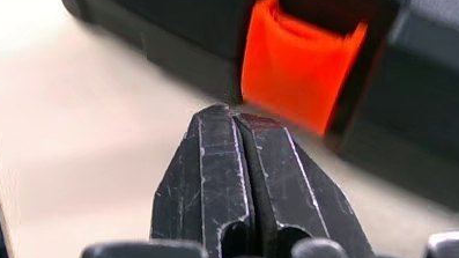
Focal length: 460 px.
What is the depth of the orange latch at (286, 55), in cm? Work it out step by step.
Actual size: about 2.9 cm
Opposite edges: (247, 40), (345, 80)
Apparent size = sqrt((345 - 247)^2 + (80 - 40)^2) = 106 px
Distance = focal length * actual size / apparent size = 460 * 2.9 / 106 = 12.6 cm
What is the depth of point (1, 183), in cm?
13.9
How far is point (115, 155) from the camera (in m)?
0.15
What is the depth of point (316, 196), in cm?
6.7
